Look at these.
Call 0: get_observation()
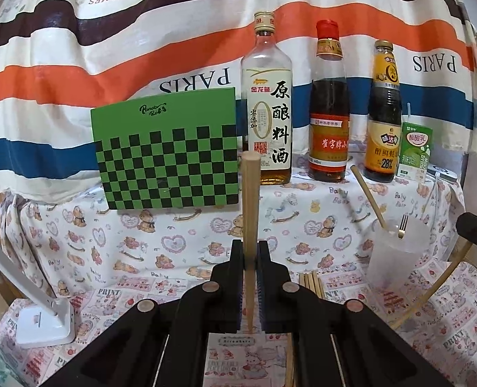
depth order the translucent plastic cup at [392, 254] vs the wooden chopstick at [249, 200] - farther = translucent plastic cup
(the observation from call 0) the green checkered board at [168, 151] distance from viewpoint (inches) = 8.4
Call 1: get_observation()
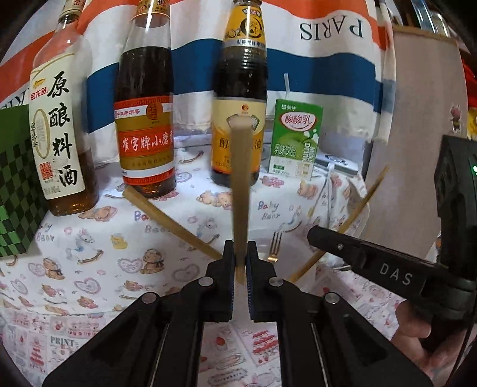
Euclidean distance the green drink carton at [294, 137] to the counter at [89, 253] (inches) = 11.0
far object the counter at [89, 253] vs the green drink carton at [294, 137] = green drink carton
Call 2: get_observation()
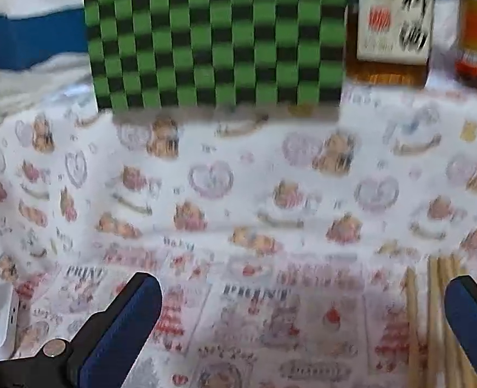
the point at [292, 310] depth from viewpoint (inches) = 9.4
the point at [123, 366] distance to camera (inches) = 3.3
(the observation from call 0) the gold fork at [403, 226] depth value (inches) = 10.5
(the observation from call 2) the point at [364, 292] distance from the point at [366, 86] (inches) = 6.3
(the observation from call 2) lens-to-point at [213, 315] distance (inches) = 9.5
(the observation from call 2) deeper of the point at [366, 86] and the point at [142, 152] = point at [142, 152]
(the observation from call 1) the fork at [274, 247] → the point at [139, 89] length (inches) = 8.7
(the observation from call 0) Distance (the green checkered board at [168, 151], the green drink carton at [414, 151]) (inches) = 16.0
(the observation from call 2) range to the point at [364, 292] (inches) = 9.6
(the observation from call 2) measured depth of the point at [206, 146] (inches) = 9.8
